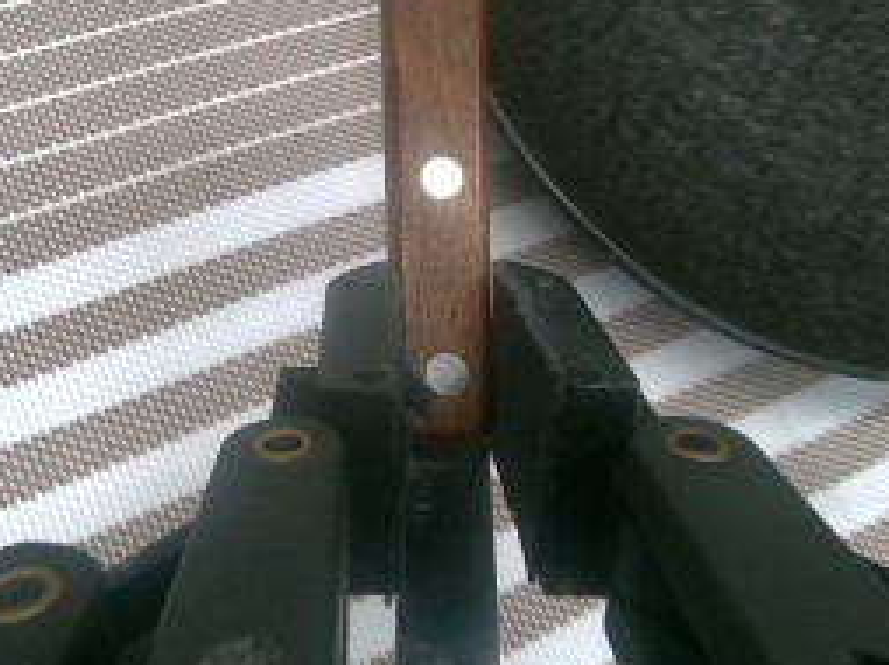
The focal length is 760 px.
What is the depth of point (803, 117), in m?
0.194
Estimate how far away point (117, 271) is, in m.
0.163
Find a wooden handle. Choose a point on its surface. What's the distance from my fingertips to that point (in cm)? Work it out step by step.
Where the fingertips would meet: at (435, 332), depth ≈ 11.2 cm
Wooden handle: at (456, 229), depth ≈ 9.7 cm
Ahead = object depth − fingertip depth = 9.7 − 11.2 = -1.5 cm
Right of the fingertips ≈ 0.1 cm
Down from the fingertips ≈ -1.3 cm
Straight-line distance = √(ahead² + right² + down²) = √((-1.5)² + 0.1² + (-1.3)²) = 2.0 cm
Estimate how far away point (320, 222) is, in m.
0.174
